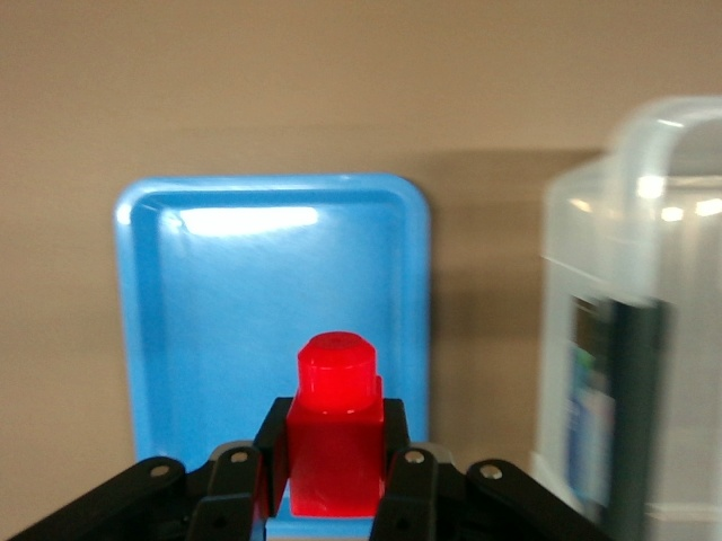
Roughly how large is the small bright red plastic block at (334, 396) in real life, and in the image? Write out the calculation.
Actual size ≈ 6.1 cm
Edge pixels: (333, 331), (338, 517)
Size in the image = √((338 − 333)² + (517 − 331)²) = 186 px
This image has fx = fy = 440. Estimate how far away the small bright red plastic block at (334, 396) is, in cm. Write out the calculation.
Depth = focal length × actual size / size in the image = 440 × 6.1 / 186 = 14.4 cm
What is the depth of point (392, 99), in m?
0.372
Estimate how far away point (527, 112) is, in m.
0.372
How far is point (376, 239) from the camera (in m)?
0.388
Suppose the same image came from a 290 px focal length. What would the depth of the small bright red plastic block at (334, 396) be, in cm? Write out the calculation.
Depth = focal length × actual size / size in the image = 290 × 6.1 / 186 = 9.5 cm
